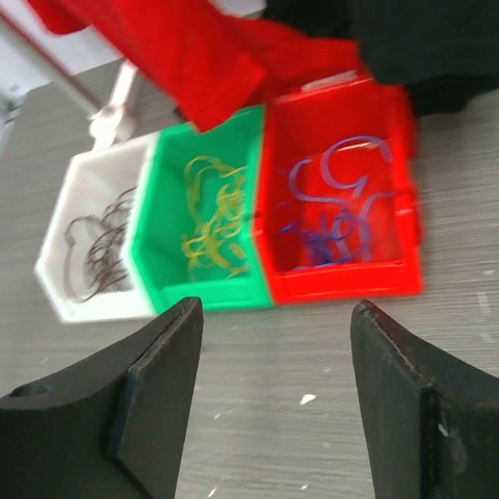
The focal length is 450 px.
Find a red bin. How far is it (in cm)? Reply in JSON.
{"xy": [335, 224], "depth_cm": 41.2}
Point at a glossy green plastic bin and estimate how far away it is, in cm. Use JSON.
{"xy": [228, 142], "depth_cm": 44.9}
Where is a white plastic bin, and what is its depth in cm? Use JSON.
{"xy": [108, 171], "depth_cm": 51.0}
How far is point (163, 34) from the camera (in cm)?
28.6
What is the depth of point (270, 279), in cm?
36.1
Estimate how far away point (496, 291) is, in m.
0.334
